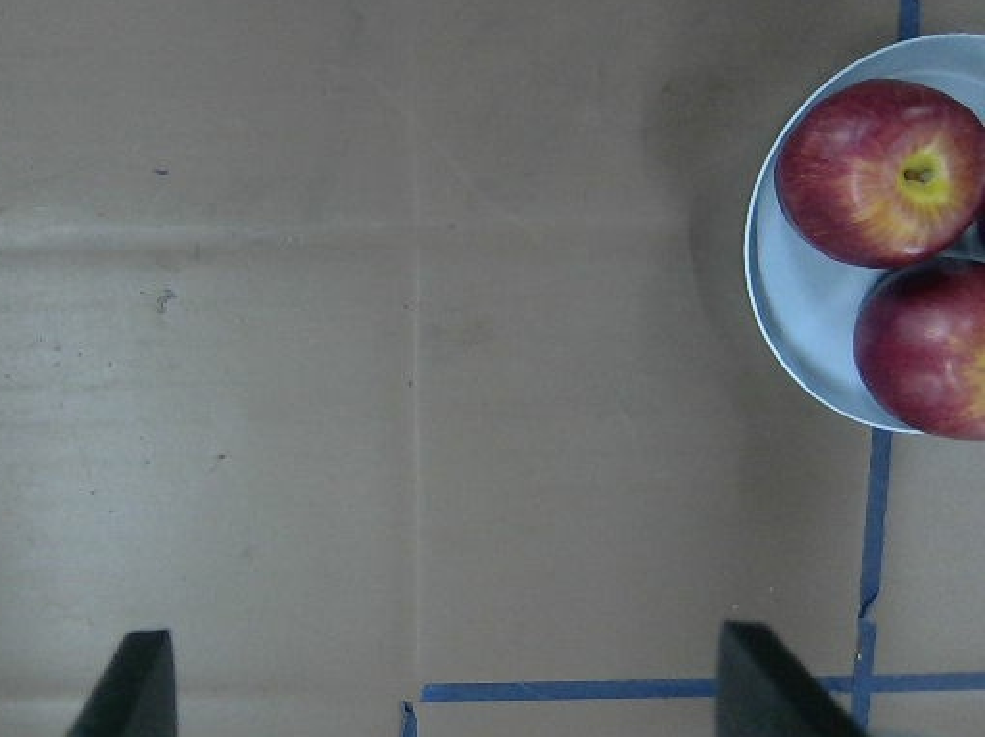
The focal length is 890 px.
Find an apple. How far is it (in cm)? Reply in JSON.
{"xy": [880, 171], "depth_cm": 35.3}
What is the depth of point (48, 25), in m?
0.41
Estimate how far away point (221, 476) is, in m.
0.44
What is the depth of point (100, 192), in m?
0.42
